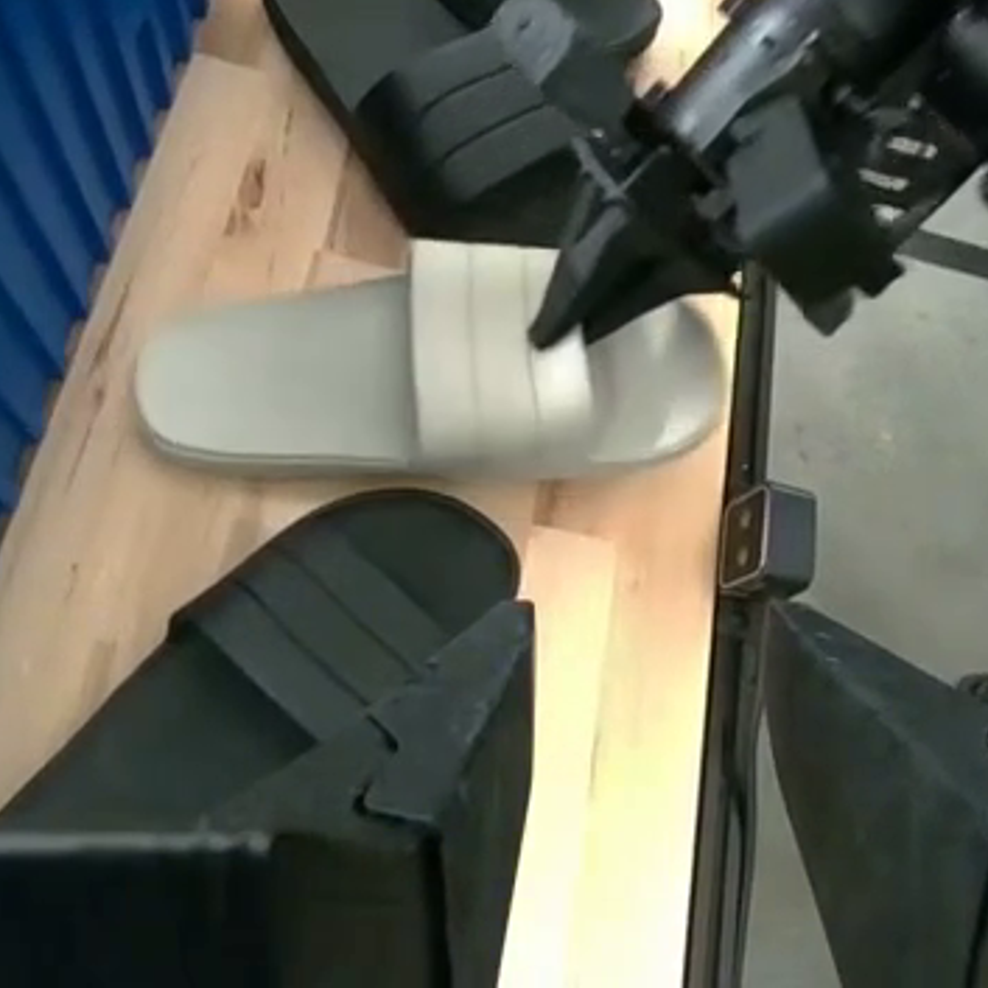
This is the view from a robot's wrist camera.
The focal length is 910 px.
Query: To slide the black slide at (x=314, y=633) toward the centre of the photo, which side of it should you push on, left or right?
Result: left
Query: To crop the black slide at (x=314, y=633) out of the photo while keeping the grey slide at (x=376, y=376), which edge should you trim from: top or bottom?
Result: bottom
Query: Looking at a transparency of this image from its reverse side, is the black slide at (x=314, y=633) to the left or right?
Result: right
